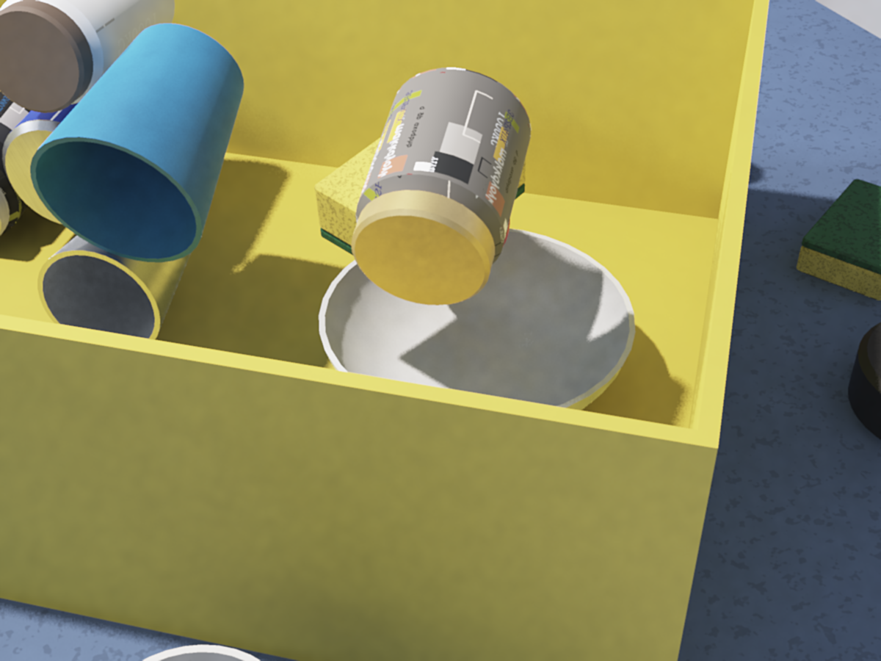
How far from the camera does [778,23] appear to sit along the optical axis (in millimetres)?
1067

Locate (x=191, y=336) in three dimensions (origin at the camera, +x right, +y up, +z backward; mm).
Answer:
(-144, -4, -745)

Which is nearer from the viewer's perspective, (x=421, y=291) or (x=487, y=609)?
(x=487, y=609)

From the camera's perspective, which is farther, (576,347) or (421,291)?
(576,347)

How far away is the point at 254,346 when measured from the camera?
29.06 inches

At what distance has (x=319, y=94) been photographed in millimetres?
853

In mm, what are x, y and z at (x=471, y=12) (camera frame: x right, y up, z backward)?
(19, 195, -790)

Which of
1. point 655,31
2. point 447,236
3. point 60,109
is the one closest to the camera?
point 447,236

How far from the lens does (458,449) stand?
46.6 cm

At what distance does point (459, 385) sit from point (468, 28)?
23.6 centimetres

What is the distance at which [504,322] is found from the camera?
2.454 ft

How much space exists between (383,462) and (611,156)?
1.331 feet

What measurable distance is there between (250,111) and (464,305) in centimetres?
23.0

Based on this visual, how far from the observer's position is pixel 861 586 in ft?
1.99

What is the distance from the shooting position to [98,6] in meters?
0.70

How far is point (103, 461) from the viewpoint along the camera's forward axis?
1.706 feet

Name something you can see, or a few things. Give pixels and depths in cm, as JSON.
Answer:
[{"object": "jar", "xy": [441, 186], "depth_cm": 55.3}, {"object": "bowl", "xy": [495, 336], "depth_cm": 73.9}]

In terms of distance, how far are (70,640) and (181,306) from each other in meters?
0.24
